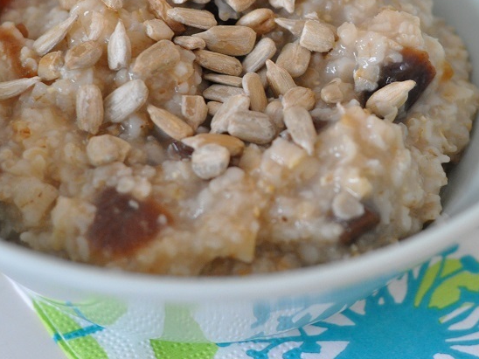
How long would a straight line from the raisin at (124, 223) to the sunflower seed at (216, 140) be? Around 2.3 cm
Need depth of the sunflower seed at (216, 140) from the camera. Around 21.8 cm
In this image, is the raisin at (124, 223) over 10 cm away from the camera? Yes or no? Yes
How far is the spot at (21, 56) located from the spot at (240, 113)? Around 4.6 cm
